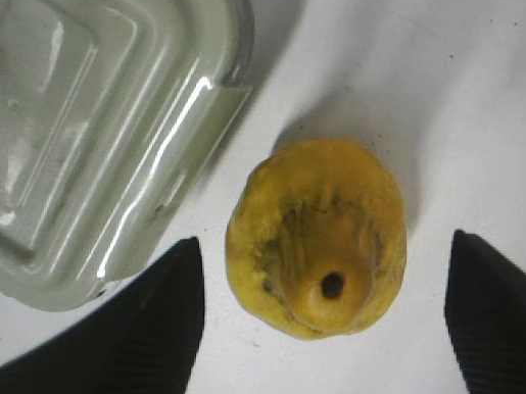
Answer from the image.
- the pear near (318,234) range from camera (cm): 14
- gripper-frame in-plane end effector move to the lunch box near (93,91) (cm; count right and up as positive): (-7, 3)
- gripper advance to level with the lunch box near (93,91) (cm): 5
